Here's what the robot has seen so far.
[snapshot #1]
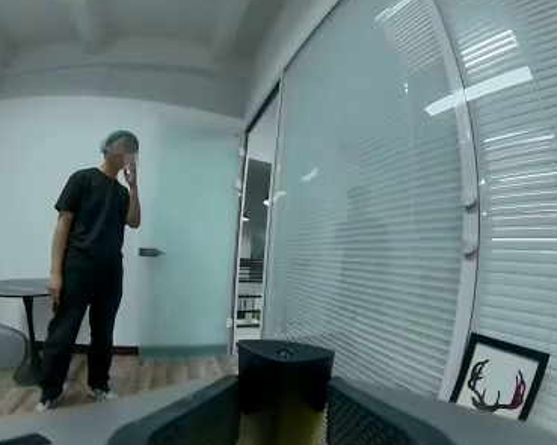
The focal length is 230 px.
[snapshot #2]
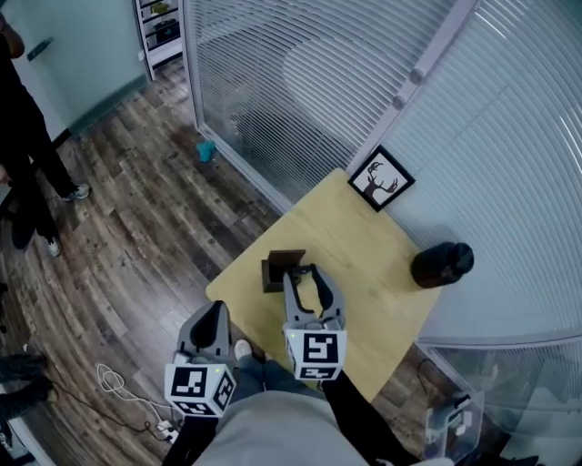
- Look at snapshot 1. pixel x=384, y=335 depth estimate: 0.5 m
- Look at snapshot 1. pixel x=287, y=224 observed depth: 1.2 m
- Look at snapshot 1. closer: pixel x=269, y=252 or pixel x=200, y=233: pixel x=269, y=252
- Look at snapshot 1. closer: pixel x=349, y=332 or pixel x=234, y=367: pixel x=349, y=332
